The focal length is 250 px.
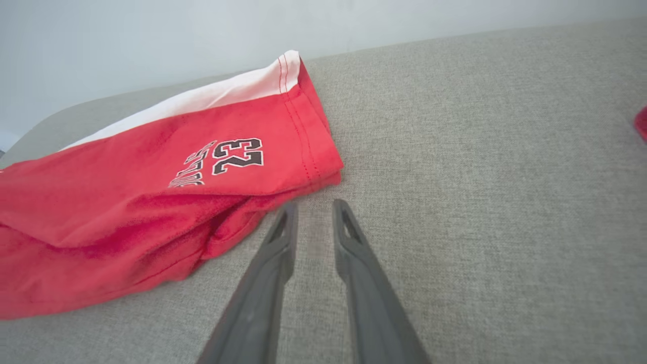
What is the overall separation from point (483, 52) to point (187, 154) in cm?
23.3

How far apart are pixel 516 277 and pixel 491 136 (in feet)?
0.27

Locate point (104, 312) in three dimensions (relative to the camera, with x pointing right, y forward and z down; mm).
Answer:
(-128, 140, 66)

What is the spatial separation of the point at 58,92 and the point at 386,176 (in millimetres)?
781

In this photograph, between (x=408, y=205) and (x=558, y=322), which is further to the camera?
(x=408, y=205)

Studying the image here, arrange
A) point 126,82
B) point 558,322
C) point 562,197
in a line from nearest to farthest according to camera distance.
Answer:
point 558,322
point 562,197
point 126,82

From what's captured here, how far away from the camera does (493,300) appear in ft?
0.33

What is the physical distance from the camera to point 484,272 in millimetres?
106

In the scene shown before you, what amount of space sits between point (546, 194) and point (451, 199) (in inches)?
1.66

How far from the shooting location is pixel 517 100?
148 millimetres

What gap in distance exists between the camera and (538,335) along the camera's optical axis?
0.09m

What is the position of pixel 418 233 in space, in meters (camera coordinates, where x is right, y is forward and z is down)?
(0.047, 0.123, 0.016)

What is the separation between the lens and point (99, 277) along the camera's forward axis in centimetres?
12.6

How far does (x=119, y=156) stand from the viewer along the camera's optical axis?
180 millimetres

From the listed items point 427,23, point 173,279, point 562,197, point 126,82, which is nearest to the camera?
point 562,197

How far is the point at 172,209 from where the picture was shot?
0.425ft

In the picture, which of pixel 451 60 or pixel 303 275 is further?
pixel 451 60

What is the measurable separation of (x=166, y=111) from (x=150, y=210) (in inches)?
4.10

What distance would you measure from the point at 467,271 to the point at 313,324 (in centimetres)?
7.4

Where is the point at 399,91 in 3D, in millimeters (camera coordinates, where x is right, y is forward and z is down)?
(57, 185, -82)

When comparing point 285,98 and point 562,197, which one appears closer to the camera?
point 562,197

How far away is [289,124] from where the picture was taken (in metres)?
0.17

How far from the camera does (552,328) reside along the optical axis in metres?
0.09
